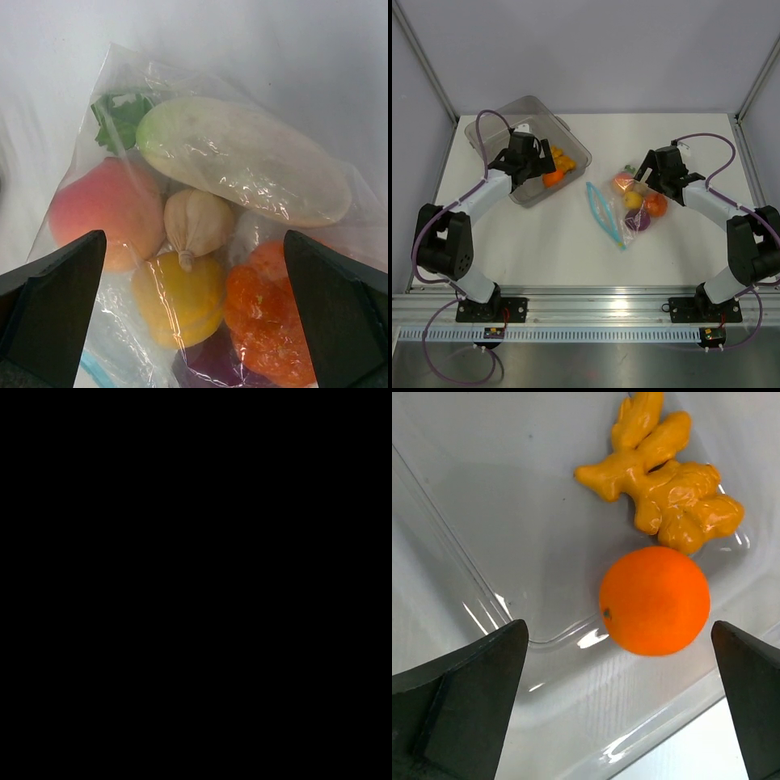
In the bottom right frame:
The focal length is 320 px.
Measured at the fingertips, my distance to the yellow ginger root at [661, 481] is 13 centimeters.
